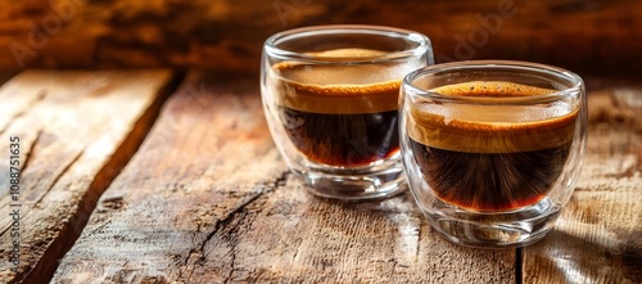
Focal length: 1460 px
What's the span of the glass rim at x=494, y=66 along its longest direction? It comes to about 66 millimetres.
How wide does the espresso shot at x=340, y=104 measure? Approximately 69 millimetres.
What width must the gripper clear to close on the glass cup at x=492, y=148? Approximately 67 millimetres.
